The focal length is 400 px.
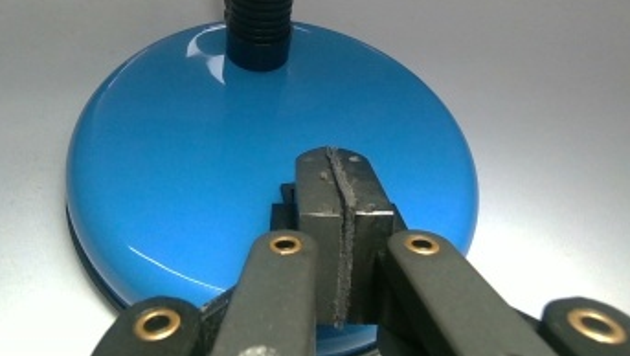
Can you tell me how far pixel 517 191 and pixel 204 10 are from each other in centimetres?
17.4

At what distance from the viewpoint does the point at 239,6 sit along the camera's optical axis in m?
0.133

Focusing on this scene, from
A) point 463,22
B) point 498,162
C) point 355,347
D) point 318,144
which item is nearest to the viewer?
point 355,347

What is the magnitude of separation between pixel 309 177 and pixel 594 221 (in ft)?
0.435

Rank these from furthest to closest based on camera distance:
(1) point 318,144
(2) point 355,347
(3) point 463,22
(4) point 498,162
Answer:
(3) point 463,22 > (4) point 498,162 > (1) point 318,144 > (2) point 355,347

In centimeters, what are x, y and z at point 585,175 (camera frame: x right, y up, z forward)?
(11.5, 0.1, 17.8)

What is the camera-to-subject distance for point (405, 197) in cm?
12.3

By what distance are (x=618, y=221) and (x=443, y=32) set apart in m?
0.129

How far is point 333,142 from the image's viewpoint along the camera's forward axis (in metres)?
0.131

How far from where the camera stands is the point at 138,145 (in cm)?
11.8

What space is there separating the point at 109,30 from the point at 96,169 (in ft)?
0.355

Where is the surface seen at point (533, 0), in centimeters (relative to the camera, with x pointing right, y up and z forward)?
(14.4, 11.7, 27.3)

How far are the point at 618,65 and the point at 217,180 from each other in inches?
9.61

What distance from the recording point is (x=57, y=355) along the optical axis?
101mm

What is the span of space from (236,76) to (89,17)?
106 mm

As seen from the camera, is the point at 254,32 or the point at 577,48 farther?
the point at 577,48

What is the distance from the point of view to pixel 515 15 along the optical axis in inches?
10.09

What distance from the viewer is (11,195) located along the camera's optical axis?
0.126 meters

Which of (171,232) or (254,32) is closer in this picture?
(171,232)

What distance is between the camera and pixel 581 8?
0.903 ft

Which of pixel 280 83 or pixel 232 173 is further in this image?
pixel 280 83

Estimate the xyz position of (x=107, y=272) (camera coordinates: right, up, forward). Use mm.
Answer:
(-55, -25, 102)

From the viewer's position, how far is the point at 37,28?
0.180 meters
